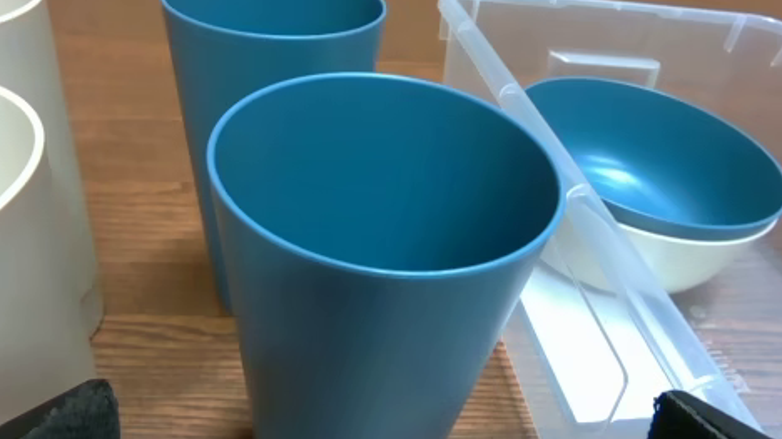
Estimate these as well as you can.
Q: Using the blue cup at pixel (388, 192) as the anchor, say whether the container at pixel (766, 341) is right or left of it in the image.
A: right
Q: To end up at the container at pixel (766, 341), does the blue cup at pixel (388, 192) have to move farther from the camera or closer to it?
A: farther
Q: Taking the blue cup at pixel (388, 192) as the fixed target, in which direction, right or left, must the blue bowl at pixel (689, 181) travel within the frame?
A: left
